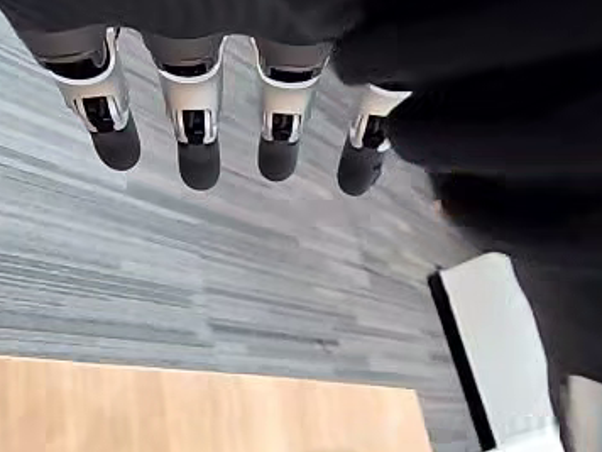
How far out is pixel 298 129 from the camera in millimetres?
167

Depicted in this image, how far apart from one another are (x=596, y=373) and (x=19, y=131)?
79.6 cm

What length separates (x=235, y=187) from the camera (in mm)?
982

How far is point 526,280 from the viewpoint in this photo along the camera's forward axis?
0.069m

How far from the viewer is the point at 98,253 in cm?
74.0

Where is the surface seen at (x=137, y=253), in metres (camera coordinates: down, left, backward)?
(0.042, 0.251, -0.785)

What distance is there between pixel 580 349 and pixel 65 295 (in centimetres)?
71.0

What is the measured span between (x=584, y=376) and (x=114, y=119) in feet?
0.433

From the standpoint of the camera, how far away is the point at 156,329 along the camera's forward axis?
29.91 inches

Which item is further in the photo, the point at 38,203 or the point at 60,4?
the point at 38,203

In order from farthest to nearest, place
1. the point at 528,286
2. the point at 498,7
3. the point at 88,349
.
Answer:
the point at 88,349 > the point at 528,286 > the point at 498,7

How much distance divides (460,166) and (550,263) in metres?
0.016

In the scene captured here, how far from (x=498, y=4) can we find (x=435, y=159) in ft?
0.070

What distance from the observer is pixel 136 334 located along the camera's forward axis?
2.408 feet

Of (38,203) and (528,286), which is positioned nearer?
(528,286)

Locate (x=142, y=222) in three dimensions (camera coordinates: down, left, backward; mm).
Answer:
(-5, 251, -813)

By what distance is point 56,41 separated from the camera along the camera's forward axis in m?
0.101

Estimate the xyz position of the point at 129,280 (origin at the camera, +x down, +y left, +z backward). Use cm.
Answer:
(8.1, 25.5, -75.9)

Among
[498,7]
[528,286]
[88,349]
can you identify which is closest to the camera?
[498,7]

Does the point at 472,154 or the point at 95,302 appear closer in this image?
the point at 472,154

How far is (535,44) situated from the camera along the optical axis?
0.158 ft

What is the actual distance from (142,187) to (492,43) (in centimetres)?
83.6

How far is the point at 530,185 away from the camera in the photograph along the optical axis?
59 millimetres
